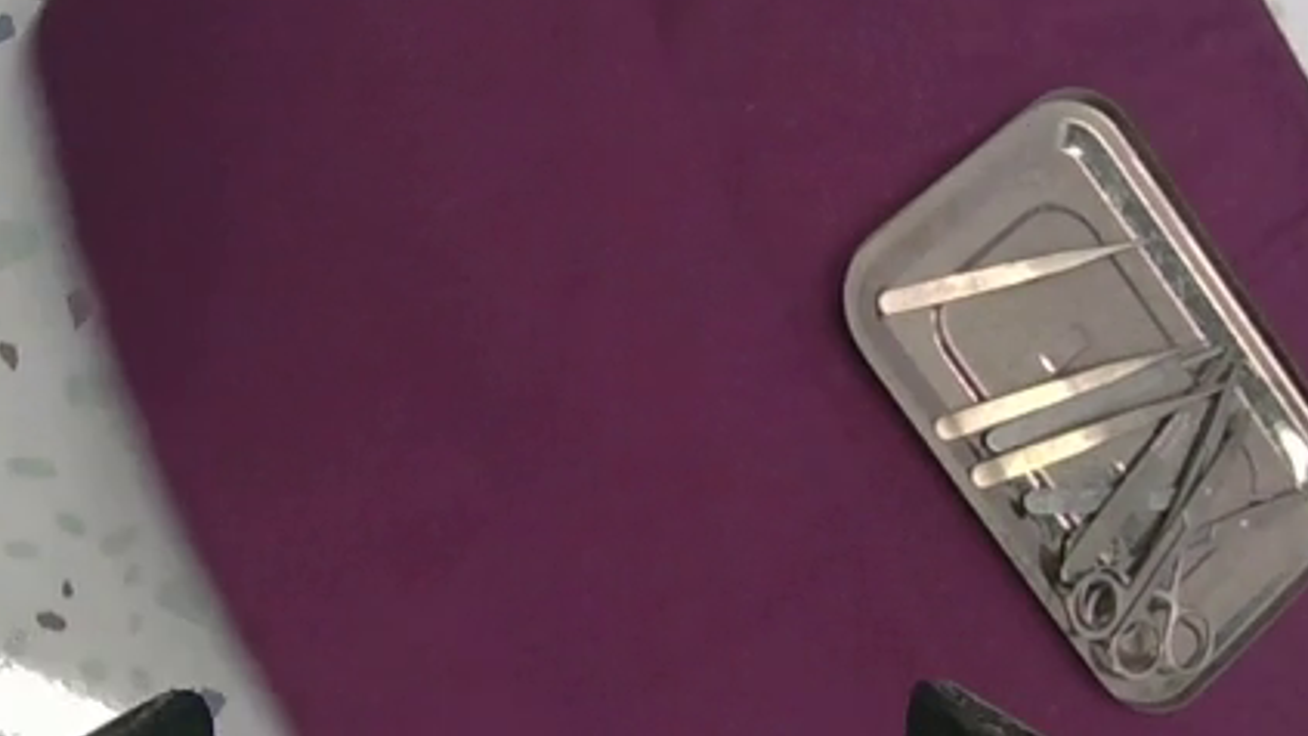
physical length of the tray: 24.5 cm
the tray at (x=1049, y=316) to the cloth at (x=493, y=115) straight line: 24.9 cm
